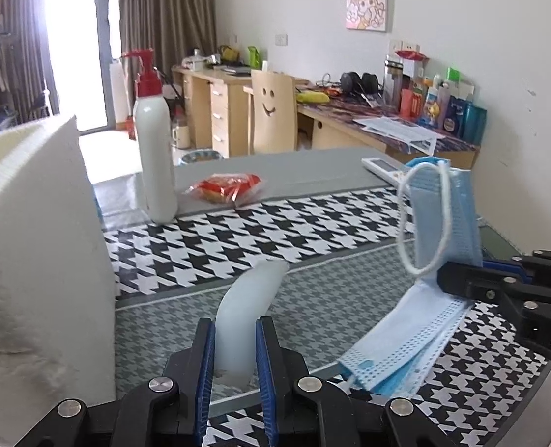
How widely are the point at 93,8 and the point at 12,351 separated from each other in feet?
12.62

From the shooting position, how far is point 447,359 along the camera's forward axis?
201mm

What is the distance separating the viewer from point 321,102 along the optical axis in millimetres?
1020

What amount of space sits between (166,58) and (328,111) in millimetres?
2840

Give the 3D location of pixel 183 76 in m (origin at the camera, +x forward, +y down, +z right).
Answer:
(2.576, -1.433, -0.831)

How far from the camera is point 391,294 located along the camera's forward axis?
0.26m

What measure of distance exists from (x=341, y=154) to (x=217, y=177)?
0.892 ft

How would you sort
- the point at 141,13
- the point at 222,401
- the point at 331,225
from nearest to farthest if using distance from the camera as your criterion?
the point at 222,401
the point at 331,225
the point at 141,13

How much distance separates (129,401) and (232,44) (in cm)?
323.0

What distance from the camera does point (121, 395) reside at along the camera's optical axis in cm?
15.6

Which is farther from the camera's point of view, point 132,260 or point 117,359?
point 132,260

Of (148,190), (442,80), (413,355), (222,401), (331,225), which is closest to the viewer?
(413,355)

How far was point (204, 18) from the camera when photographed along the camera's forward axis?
2830 millimetres

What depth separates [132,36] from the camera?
2580mm

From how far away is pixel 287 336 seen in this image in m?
0.22

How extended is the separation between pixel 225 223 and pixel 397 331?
23.4 cm

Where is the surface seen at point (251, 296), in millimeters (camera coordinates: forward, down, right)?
(140, 34, -11)

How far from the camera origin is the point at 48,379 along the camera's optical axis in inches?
3.09

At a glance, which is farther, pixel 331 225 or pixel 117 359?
pixel 331 225

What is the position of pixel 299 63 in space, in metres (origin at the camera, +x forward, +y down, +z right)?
(1.787, -1.047, 0.186)

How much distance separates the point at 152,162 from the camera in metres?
0.29

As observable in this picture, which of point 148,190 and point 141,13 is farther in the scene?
point 141,13

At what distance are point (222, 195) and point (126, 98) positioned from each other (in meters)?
3.40
